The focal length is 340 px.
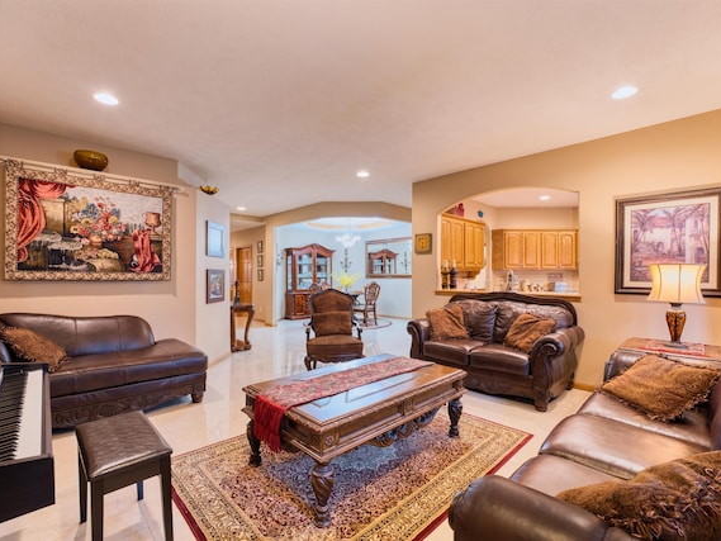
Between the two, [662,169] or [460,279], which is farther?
[460,279]

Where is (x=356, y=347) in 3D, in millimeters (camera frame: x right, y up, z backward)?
(-47, -959, -4207)

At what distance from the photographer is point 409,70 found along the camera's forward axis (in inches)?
93.7

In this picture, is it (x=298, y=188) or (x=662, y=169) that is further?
(x=298, y=188)

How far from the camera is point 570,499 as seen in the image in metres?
1.00

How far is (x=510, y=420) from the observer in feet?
9.71

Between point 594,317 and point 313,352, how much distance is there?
320cm

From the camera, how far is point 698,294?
2.62 meters

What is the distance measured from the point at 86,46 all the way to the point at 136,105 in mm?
767

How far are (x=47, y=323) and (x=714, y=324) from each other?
19.9 ft

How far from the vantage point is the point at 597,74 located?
94.7 inches

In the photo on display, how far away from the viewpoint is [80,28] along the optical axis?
1966mm

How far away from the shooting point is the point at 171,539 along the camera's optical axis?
5.04ft

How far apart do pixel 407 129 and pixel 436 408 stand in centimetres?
256

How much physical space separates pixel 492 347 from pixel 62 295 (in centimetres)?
447

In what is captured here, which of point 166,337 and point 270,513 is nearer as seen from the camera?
point 270,513

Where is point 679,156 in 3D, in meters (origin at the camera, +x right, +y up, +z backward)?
(2.98, 1.06, -3.15)

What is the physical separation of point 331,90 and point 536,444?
3.12m

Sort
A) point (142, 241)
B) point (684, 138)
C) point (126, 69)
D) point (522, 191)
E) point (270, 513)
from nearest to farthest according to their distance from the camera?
point (270, 513) → point (126, 69) → point (684, 138) → point (142, 241) → point (522, 191)

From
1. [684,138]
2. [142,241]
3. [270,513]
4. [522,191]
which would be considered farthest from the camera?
[522,191]

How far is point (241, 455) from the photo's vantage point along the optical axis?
238 centimetres

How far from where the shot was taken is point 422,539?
1.64 m

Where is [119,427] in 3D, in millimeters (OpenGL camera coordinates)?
(-1220, -797, -1721)
